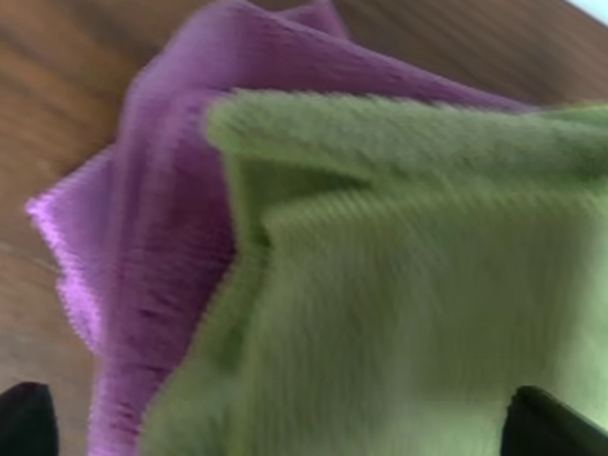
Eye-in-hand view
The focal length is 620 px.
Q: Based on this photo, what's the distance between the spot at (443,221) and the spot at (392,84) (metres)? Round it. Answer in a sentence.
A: The spot at (392,84) lies at a distance from the spot at (443,221) of about 0.06 m.
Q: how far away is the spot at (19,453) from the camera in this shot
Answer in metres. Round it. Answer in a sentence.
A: Measured from the camera, the spot at (19,453) is 0.08 m away.
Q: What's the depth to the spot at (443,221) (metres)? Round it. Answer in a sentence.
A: The spot at (443,221) sits 0.11 m from the camera.
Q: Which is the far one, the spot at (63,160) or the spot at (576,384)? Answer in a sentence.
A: Between the spot at (63,160) and the spot at (576,384), the greater distance from the camera belongs to the spot at (63,160).
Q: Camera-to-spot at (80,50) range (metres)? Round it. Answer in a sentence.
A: The spot at (80,50) is at a depth of 0.22 m.
